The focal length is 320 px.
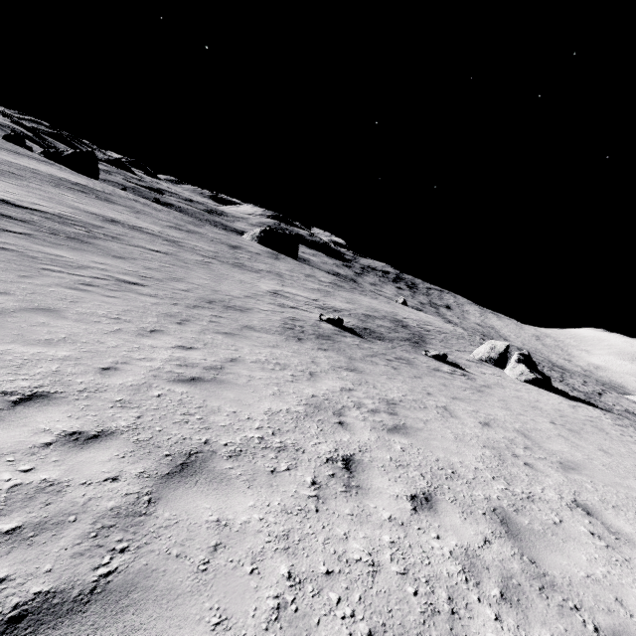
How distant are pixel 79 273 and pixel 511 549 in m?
13.0

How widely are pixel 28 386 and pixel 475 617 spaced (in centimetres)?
550

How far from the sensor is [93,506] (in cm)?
269

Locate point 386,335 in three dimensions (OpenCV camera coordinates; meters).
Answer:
(4.82, 1.23, 22.52)

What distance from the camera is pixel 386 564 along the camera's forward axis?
2.94m

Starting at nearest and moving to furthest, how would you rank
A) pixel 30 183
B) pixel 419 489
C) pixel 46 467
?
pixel 46 467
pixel 419 489
pixel 30 183

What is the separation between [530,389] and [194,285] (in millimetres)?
21127

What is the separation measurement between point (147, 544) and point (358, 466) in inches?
112

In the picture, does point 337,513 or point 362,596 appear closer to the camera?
point 362,596

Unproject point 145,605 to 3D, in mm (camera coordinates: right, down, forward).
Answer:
(-1117, 1864, 2061)

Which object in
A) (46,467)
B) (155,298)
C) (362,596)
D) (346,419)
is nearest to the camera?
(362,596)

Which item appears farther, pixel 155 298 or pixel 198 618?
pixel 155 298

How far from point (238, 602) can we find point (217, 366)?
507 cm

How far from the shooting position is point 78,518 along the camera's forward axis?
100 inches

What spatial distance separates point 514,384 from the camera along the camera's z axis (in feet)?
66.5

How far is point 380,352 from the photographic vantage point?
15875 millimetres

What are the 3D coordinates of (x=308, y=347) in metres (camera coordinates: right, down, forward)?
(-0.35, 1.09, 11.84)

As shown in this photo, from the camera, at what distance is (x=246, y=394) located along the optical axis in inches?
234

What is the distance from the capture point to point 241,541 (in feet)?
9.03

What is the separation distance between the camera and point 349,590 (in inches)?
101

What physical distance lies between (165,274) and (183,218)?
4781 cm

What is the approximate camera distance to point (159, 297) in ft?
36.9
